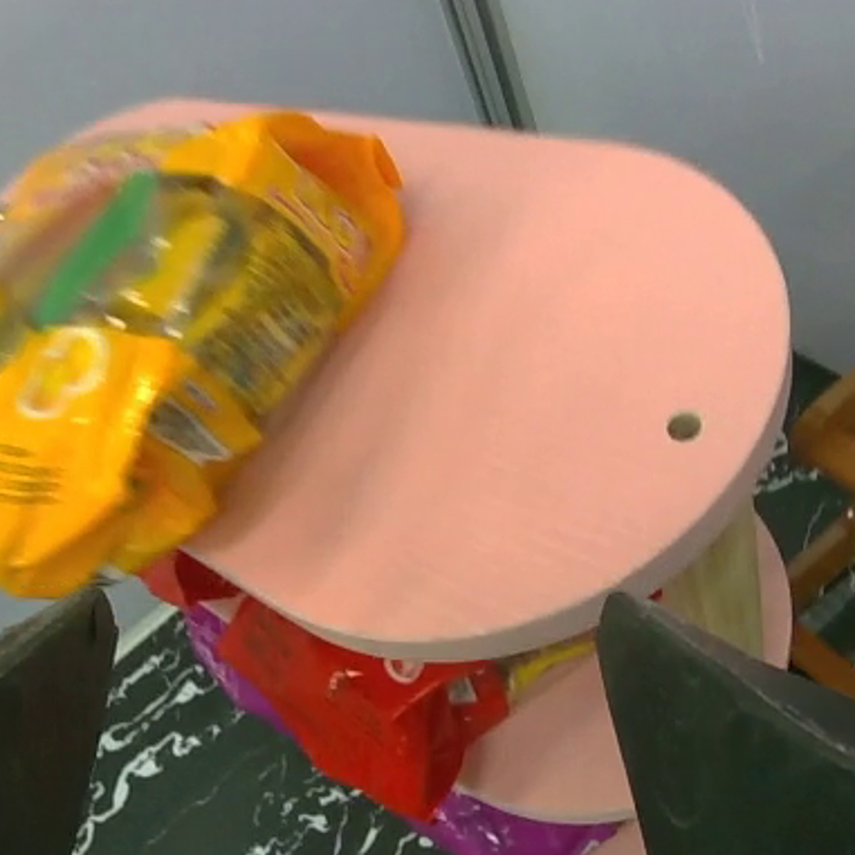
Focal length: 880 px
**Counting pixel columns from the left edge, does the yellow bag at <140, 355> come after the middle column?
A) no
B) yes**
A)

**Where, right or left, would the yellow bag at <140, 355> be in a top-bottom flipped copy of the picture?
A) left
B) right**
A)

